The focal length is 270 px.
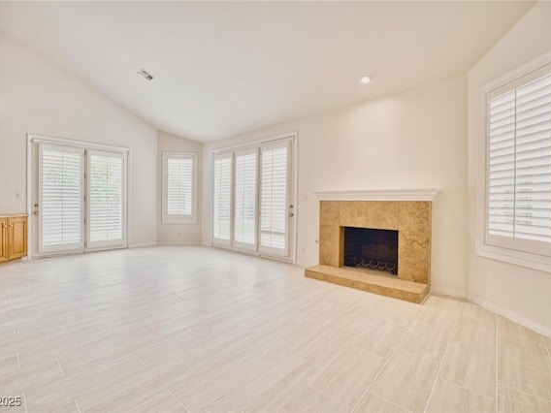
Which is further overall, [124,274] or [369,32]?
[124,274]

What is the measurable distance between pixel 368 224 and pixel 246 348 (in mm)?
2645

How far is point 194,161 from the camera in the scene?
24.8ft

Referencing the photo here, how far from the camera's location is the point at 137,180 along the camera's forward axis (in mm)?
6990

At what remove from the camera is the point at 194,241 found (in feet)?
25.1

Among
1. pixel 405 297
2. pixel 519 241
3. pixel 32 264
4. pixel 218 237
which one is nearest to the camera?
pixel 519 241

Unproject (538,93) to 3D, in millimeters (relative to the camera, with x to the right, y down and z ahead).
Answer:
(2517, -1080, 2616)

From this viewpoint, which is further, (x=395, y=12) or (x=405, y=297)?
(x=405, y=297)

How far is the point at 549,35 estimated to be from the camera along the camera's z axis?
8.28 ft

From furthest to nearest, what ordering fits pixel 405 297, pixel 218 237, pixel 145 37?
pixel 218 237 > pixel 145 37 > pixel 405 297

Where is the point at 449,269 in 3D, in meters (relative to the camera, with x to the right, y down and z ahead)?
(2.29, 0.82, 3.61)

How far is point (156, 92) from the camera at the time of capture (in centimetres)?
544

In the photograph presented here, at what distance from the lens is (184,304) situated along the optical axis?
3164mm

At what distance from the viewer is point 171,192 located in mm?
7526

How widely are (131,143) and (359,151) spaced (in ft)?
18.0

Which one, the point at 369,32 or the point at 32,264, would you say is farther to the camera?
the point at 32,264

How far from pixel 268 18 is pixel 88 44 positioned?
3.35 m

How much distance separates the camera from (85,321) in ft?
8.90

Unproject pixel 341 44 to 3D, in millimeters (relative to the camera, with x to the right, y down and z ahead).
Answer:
(808, -1975, 3337)

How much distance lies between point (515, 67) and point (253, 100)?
3.61m

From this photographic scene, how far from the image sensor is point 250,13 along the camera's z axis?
3.19 meters

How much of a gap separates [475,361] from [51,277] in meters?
5.35

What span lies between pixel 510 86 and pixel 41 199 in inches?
303
